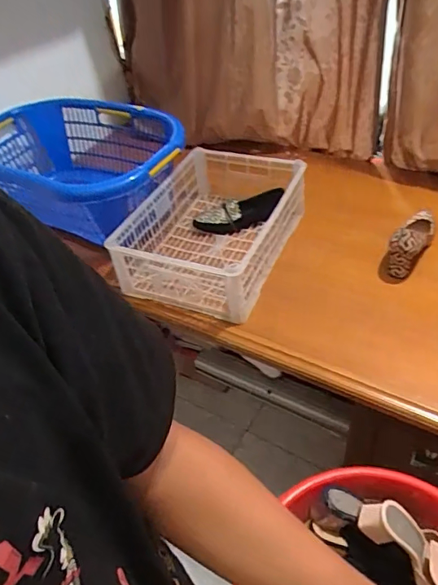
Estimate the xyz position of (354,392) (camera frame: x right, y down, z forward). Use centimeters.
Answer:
(24.6, 18.1, 84.6)

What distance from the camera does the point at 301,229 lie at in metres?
1.21

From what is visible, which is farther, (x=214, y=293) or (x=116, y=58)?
(x=116, y=58)

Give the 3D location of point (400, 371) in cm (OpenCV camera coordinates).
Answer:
(33.5, 14.7, 85.9)

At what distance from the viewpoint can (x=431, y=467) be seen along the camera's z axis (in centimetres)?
111.7

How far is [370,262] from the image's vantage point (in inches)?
41.50

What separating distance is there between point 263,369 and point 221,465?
3.884 ft

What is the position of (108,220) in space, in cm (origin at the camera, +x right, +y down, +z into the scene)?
(-26.2, -17.1, 110.9)

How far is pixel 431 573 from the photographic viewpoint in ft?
2.57

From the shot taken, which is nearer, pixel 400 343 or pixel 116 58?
pixel 400 343

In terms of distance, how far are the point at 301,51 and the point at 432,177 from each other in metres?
0.49

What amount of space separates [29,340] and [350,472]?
731 millimetres

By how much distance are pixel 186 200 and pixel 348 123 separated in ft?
1.74

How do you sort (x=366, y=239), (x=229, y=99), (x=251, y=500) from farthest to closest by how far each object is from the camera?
(x=229, y=99) > (x=366, y=239) > (x=251, y=500)

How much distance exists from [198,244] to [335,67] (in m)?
0.67

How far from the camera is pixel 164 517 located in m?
0.41

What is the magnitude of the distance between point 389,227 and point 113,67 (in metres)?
1.14

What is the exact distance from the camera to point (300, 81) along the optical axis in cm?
124.9

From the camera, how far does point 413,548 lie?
763 millimetres

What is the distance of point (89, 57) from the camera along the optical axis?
153.3 cm

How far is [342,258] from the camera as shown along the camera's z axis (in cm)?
110.9

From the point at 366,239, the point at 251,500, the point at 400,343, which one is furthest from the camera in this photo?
the point at 366,239

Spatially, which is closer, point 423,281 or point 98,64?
point 423,281
